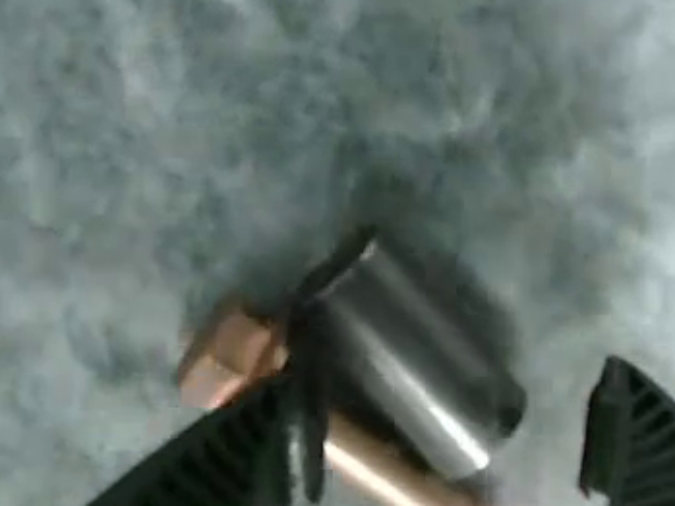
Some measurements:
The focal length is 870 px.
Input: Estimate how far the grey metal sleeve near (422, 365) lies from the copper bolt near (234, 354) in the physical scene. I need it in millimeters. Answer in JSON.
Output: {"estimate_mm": 27}
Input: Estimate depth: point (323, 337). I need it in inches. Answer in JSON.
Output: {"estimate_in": 4.9}
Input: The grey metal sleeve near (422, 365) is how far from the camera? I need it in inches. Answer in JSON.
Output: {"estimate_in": 4.8}
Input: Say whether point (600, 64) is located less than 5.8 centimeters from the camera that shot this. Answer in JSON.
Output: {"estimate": false}
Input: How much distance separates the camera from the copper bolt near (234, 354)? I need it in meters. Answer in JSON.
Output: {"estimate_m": 0.126}
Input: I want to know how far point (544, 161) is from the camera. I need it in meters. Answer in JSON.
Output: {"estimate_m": 0.125}
